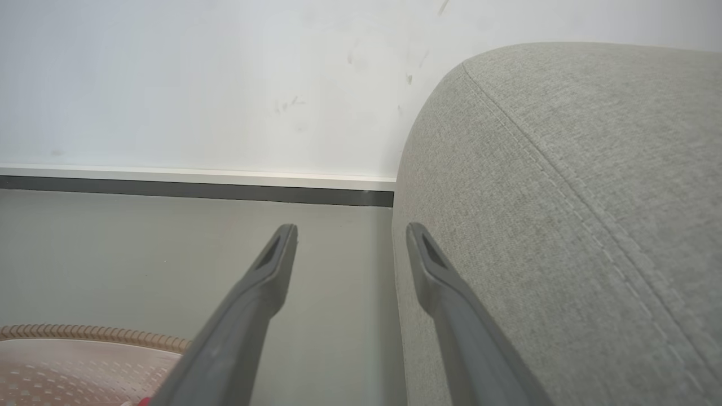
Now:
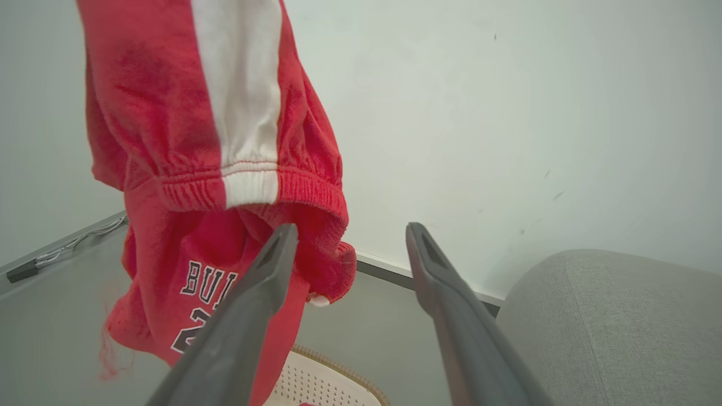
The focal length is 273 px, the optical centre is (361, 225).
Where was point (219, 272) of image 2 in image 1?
out of view
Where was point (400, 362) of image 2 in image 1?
[292, 295]
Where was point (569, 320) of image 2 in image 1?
[487, 129]
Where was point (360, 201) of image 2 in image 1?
[175, 88]
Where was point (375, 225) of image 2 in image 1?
[213, 123]
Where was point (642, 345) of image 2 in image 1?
[633, 112]
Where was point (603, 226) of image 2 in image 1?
[505, 40]
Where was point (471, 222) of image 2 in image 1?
[339, 78]
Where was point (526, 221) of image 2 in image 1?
[410, 57]
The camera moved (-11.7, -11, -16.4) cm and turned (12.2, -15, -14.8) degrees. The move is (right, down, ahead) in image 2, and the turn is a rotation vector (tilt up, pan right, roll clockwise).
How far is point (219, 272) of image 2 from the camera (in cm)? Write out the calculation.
In image 1: out of view, so can't triangulate
Estimated depth ≈ 16.6 cm
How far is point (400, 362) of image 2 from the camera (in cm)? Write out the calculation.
In image 1: (292, 295)
Lens distortion: small
Corrected for the turn = (292, 295) rotated by (-12.2, 15, 14.8) degrees = (338, 345)
Parallax in x = 338 − 400 = -62 px
Pixels from centre = 338 − 361 = -23 px
Depth = (focal length × move right − pixels from centre × move ahead) ÷ parallax = (273 × (-11.7) − (-23) × (-16.4)) ÷ (-62) = (-3194.1 − 377.2) ÷ (-62) = -3571.3 ÷ (-62) = 57.6 cm
